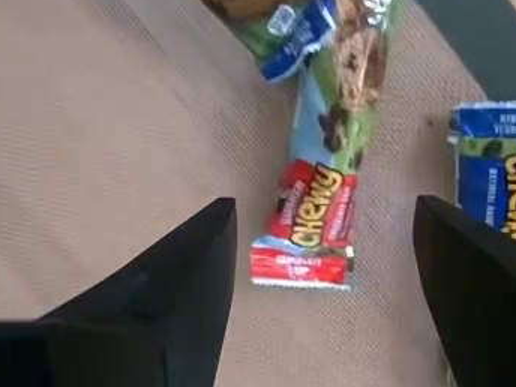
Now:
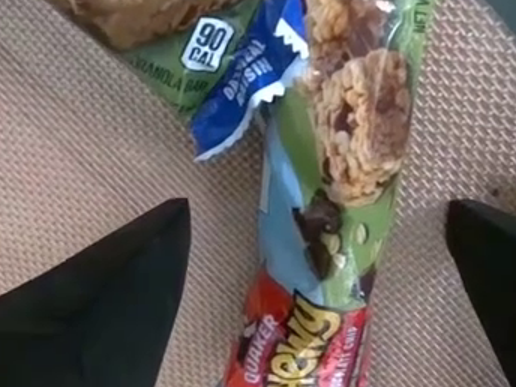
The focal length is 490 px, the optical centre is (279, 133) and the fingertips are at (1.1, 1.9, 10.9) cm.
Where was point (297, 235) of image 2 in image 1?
[319, 130]
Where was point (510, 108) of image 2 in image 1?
[438, 73]
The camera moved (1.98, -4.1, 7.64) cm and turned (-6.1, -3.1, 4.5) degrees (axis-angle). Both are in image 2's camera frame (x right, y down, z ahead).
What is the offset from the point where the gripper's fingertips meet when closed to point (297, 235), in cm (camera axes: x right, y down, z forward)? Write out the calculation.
In image 1: (319, 130)
Lens distortion: small
Corrected for the turn = (319, 130) rotated by (6.1, 3.1, -4.5) degrees = (344, 73)
Disparity in y = 73 - 235 = -162 px
Pixels from centre = 73 - 133 = -60 px
Depth = (focal length × move down - pixels from centre × move ahead) / disparity = (490 × (-4.1) - (-60) × 7.64) / (-162) = (-2009 - (-458.4)) / (-162) = -1550.6 / (-162) = 9.6 cm
Right of the camera = (x - centre x) × depth / focal length = (297 - 279) × 9.6 / 490 = 0.4 cm
Down from the camera = (y - centre y) × depth / focal length = (235 - 133) × 9.6 / 490 = 2.0 cm
Offset = (right, down, depth) - fingertips = (0.4, 2.0, 9.6) - (1.1, 1.9, 10.9) = (-0.7, 0.1, -1.3) cm
Between the fingers? yes
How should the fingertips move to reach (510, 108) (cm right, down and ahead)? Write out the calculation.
In image 1: (438, 73)
Lens distortion: small
Corrected for the turn = (438, 73) rotated by (6.1, 3.1, -4.5) degrees = (464, 3)
Disparity in y = 3 - 108 = -105 px
Pixels from centre = 3 - 133 = -130 px
Depth = (focal length × move down - pixels from centre × move ahead) / disparity = (490 × (-4.1) - (-130) × 7.64) / (-105) = (-2009 - (-993.2)) / (-105) = -1015.8 / (-105) = 9.7 cm
Right of the camera = (x - centre x) × depth / focal length = (510 - 279) × 9.7 / 490 = 4.6 cm
Down from the camera = (y - centre y) × depth / focal length = (108 - 133) × 9.7 / 490 = -0.5 cm
Offset = (right, down, depth) - fingertips = (4.6, -0.5, 9.7) - (1.1, 1.9, 10.9) = (3.5, -2.4, -1.2) cm
Between the fingers? no
